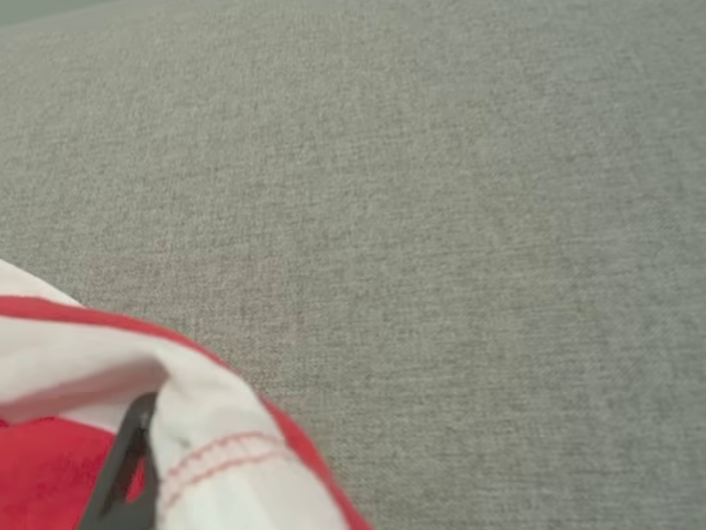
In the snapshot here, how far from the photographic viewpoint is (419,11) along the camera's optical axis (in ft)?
0.942

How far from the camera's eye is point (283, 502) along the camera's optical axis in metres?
0.071

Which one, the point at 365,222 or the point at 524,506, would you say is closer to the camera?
the point at 524,506

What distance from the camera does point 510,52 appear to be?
25.7 cm

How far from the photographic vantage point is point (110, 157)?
0.237m

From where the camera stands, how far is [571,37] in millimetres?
260

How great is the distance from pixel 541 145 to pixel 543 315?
6.1cm

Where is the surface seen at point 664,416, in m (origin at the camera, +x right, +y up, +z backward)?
(0.062, -0.032, -0.161)

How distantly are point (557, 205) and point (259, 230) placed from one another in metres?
0.077

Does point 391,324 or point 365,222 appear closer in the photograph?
point 391,324

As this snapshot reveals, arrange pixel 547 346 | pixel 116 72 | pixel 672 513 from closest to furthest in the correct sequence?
pixel 672 513
pixel 547 346
pixel 116 72

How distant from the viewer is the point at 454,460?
0.154m

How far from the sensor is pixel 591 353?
0.171 metres

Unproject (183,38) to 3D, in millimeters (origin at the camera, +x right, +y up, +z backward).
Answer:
(-70, 96, -299)

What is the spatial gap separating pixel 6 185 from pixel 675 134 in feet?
0.666

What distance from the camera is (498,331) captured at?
6.95 inches

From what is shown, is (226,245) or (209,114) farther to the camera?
(209,114)

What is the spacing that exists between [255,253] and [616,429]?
9.6cm

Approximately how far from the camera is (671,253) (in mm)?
191

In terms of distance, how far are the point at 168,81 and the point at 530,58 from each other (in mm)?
125

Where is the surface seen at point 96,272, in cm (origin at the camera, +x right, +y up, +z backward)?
(-7.4, -0.1, -19.6)

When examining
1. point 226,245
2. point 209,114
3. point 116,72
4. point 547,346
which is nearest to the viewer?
point 547,346

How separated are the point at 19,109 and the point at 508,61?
181mm
